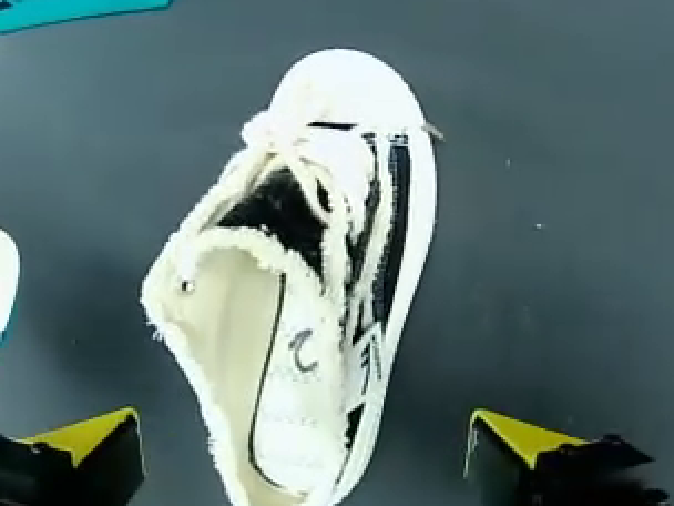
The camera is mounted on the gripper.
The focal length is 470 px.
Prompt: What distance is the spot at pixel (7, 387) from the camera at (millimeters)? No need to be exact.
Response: 335 mm

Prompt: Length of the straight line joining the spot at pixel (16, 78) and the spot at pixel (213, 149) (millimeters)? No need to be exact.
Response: 328 mm

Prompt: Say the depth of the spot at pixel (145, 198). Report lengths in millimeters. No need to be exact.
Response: 324 mm

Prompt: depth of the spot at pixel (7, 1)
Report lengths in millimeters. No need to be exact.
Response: 369 mm

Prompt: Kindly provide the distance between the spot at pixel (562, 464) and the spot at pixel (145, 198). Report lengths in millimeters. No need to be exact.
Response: 323 mm

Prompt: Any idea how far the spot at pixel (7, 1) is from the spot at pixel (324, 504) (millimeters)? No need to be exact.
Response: 567 mm

